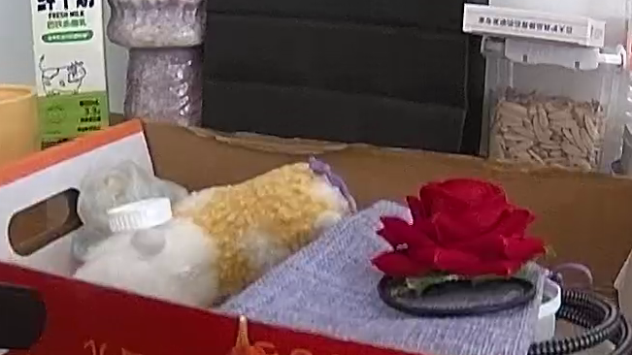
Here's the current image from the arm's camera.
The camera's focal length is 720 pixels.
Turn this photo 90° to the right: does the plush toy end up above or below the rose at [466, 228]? above
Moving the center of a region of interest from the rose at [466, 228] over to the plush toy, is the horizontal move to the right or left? left
